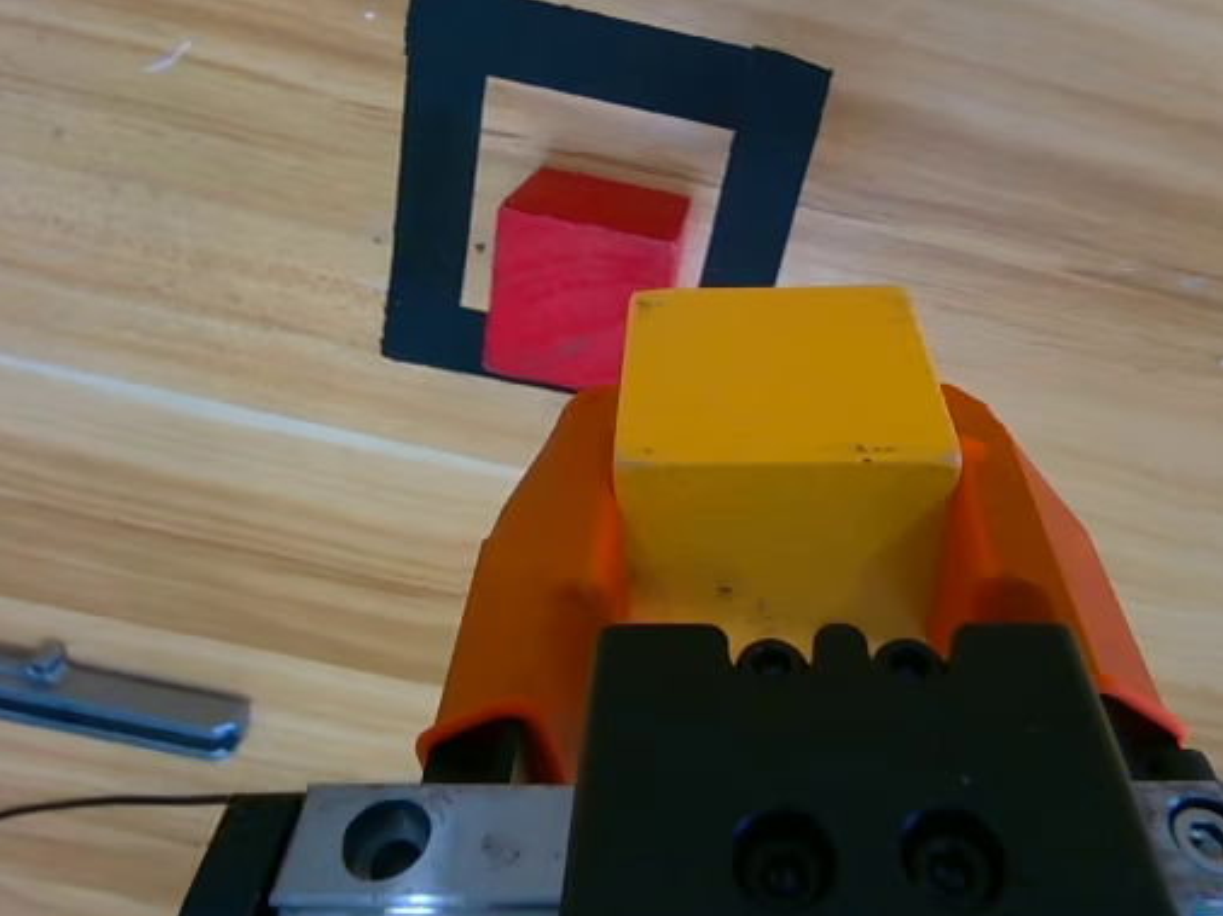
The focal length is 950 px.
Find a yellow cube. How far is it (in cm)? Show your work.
Position in the image: (784, 441)
Opposite edges: (615, 467), (958, 467)
Size in the image = 958 - 615 = 343 px
True size ≈ 4.2 cm
Distance from the camera = focal length · true size / size in the image = 950 · 4.2 / 343 = 11.6 cm
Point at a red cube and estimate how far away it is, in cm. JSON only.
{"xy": [583, 238], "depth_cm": 20.1}
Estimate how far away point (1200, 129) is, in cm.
23.0
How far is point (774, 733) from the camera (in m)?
0.074
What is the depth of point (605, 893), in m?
0.063
